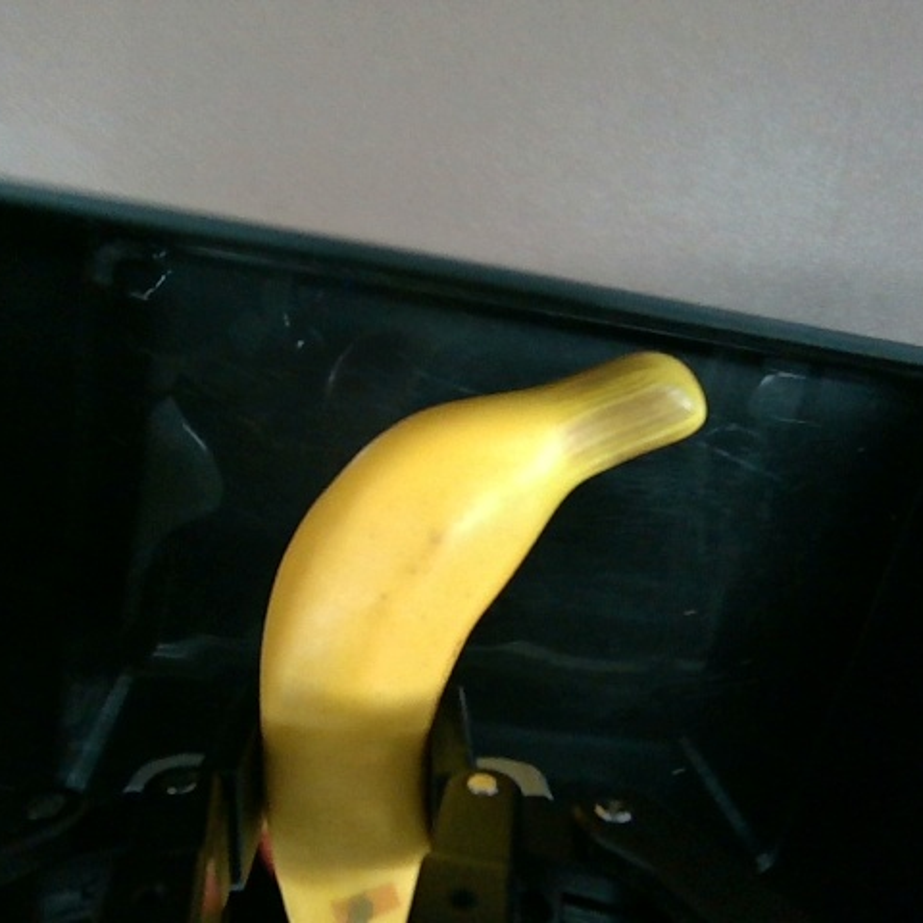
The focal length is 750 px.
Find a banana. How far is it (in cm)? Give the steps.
Pixel: (410, 598)
Edge pixels: (273, 853), (557, 380)
Span in the image = √((557 - 273)² + (853 - 380)²) = 552 px
Actual span ≈ 10.4 cm
Distance = focal length × actual span / span in the image = 750 × 10.4 / 552 = 14.1 cm
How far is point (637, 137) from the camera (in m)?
0.234
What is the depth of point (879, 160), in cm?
23.9
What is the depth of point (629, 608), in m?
0.281
